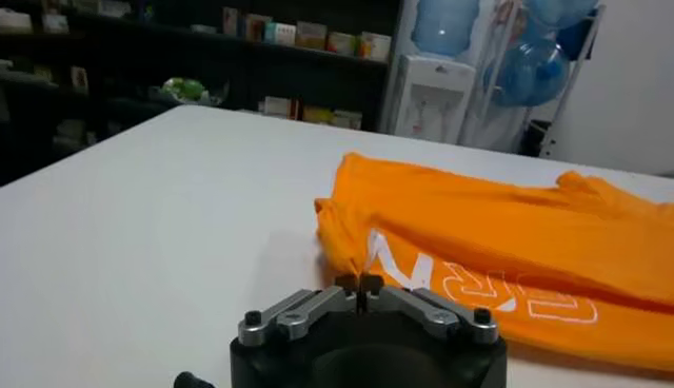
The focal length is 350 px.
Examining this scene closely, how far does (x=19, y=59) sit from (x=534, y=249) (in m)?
2.59

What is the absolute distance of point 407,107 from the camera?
1.55 meters

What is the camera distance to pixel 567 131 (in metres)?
1.90

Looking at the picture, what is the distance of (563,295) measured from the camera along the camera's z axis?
11.00 inches

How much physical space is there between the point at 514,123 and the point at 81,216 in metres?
2.05

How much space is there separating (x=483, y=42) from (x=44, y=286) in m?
1.97

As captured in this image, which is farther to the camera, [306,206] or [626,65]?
[626,65]

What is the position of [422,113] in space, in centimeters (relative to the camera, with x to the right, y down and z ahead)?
(38.5, -38.8, 156.4)

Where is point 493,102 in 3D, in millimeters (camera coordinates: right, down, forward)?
(822, -509, 1821)

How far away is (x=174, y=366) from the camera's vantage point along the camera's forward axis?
0.18m

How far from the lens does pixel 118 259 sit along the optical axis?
0.810 feet

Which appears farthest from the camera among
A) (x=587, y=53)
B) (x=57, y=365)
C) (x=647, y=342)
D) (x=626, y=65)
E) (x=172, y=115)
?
(x=626, y=65)

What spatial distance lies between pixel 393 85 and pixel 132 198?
163.7 cm

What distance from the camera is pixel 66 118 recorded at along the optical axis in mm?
2016

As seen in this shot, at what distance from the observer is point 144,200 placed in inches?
12.71

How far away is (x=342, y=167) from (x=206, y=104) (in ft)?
4.85

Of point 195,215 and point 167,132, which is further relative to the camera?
point 167,132

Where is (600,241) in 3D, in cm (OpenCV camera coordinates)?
(28.1, 4.5, 36.7)

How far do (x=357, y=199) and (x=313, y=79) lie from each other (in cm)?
163.7

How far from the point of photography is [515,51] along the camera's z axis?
1.50 m

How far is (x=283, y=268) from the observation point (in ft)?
0.86

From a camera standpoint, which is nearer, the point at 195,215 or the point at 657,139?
the point at 195,215

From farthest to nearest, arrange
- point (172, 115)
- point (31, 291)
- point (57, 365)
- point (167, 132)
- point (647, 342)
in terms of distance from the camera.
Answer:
point (172, 115)
point (167, 132)
point (647, 342)
point (31, 291)
point (57, 365)
